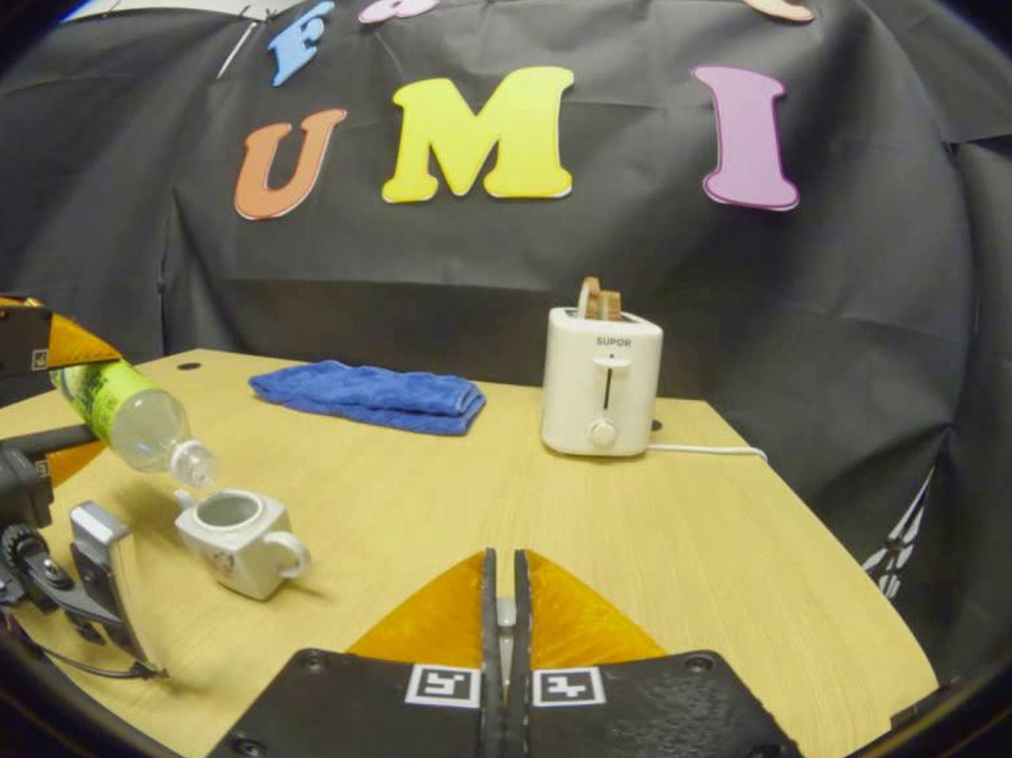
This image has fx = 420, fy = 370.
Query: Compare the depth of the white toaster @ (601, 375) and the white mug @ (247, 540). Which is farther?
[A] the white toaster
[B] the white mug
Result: A
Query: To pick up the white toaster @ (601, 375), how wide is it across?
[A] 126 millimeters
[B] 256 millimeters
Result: A
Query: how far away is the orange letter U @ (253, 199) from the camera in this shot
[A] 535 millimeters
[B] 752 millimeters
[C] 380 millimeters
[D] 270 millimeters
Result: B
